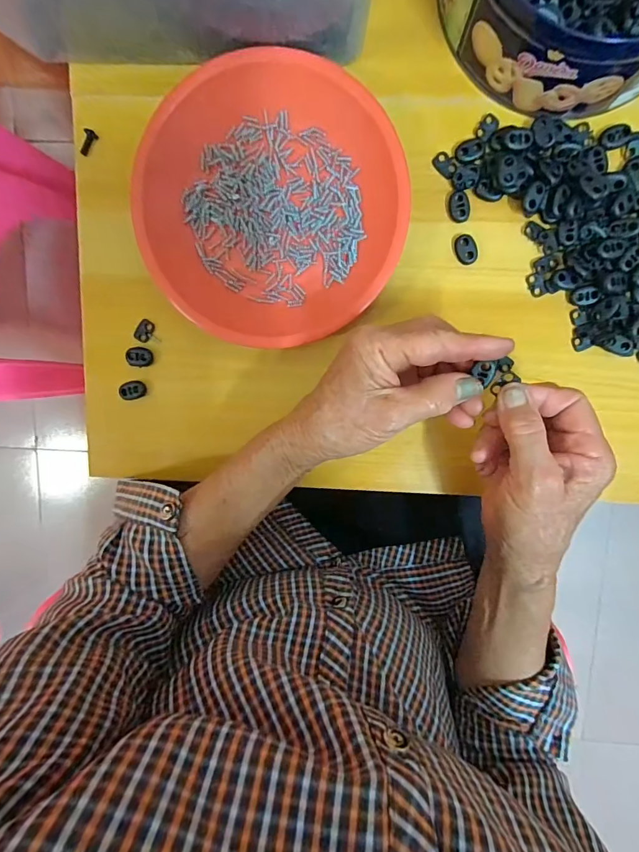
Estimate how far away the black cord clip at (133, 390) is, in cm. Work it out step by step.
Edge pixels: (118, 390), (147, 390)
Physical size ≈ 2.4 cm
Size in pixels = 147 - 118 = 29 px
Focal length ≈ 420 px
Distance = focal length × physical size / size in pixels = 420 × 2.4 / 29 = 34.8 cm
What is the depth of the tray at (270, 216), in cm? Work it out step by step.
Edge pixels: (270, 46), (270, 349)
Physical size ≈ 22.4 cm
Size in pixels = 349 - 46 = 303 px
Distance = focal length × physical size / size in pixels = 420 × 22.4 / 303 = 31.0 cm
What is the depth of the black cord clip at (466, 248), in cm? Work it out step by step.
Edge pixels: (465, 233), (465, 265)
Physical size ≈ 2.4 cm
Size in pixels = 265 - 233 = 32 px
Distance = focal length × physical size / size in pixels = 420 × 2.4 / 32 = 31.5 cm
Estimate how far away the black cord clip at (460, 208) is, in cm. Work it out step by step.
Edge pixels: (458, 190), (458, 223)
Physical size ≈ 2.5 cm
Size in pixels = 223 - 190 = 33 px
Distance = focal length × physical size / size in pixels = 420 × 2.5 / 33 = 31.8 cm
